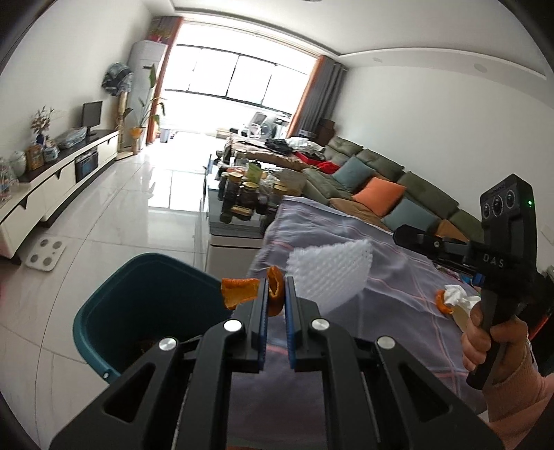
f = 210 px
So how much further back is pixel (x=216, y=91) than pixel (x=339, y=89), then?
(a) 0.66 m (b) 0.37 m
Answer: a
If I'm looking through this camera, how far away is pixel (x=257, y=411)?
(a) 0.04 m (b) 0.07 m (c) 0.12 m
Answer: c
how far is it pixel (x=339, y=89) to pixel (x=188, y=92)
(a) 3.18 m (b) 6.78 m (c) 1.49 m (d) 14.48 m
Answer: a
